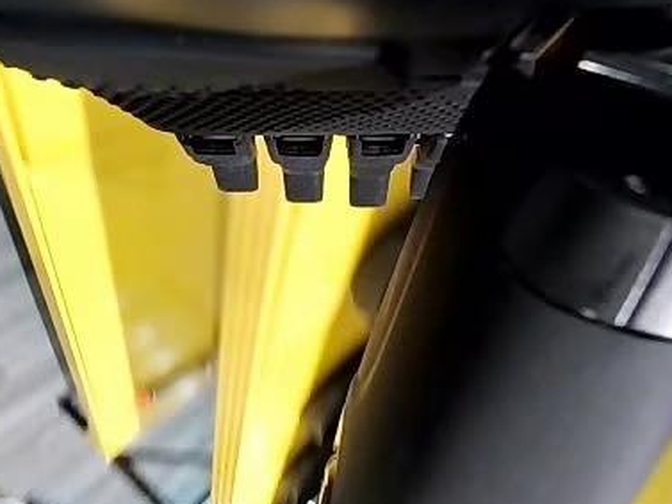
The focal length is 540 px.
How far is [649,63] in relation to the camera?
0.052m

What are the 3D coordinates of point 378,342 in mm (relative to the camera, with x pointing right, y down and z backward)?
(7, 14, -82)

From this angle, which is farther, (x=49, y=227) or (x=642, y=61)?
(x=49, y=227)

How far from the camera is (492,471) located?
69 mm

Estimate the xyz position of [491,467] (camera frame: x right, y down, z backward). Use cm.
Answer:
(2.0, 2.8, -6.9)

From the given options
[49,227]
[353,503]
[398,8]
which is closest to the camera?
[398,8]

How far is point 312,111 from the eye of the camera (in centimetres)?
9.3

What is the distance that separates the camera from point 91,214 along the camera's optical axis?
2.412 feet

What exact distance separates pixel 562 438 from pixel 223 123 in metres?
0.074

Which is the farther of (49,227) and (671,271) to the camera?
(49,227)

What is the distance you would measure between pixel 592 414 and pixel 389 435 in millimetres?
28

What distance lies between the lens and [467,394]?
66 millimetres

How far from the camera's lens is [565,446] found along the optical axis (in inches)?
2.54

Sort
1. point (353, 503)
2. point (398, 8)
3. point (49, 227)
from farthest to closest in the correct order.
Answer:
1. point (49, 227)
2. point (353, 503)
3. point (398, 8)

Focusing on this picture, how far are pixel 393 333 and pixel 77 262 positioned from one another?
30.94 inches

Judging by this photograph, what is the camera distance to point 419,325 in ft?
0.227

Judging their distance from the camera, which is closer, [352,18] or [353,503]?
[352,18]

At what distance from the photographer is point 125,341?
0.961 meters

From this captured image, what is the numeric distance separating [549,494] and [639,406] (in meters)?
0.017

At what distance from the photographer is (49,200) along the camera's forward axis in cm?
67.5

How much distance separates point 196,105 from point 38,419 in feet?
4.622

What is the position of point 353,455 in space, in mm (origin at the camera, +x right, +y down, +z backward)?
(3, 33, -88)

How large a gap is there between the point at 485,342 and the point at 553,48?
0.033 m
